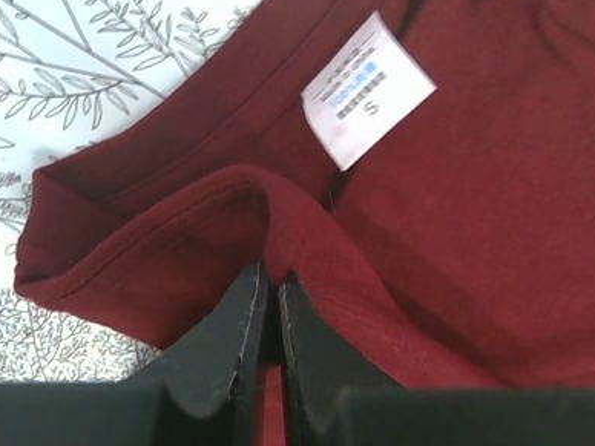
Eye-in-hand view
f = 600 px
Input: How is the white label positioned relative to the camera? Give its x, y, z in millimeters, where the axes are x right, y down, z forward.
Output: [24, -31, 149]
